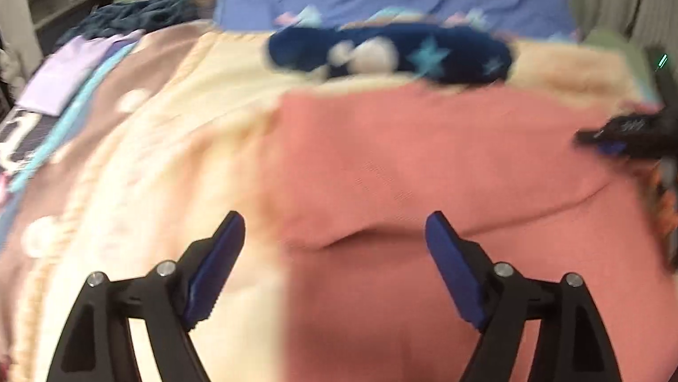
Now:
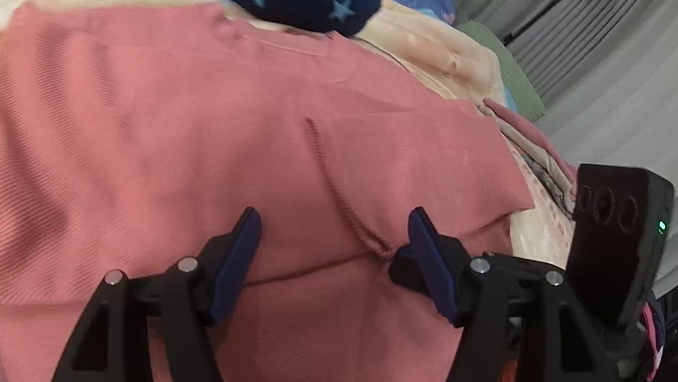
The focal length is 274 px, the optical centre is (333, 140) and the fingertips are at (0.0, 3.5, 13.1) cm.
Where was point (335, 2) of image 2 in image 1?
[489, 61]
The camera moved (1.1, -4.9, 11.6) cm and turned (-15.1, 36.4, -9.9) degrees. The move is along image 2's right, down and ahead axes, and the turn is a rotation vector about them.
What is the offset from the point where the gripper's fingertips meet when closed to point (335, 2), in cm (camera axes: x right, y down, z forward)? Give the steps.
Match in image 1: (489, 61)
Lens distortion: too large to triangulate
Depth ≈ 23.8 cm
Right of the camera ≈ 0.2 cm
Down from the camera ≈ -13.1 cm
Offset = (right, down, depth) − fingertips = (0.2, -13.1, 23.8) − (0.0, 3.5, 13.1) = (0.2, -16.6, 10.7) cm
Between the fingers? no
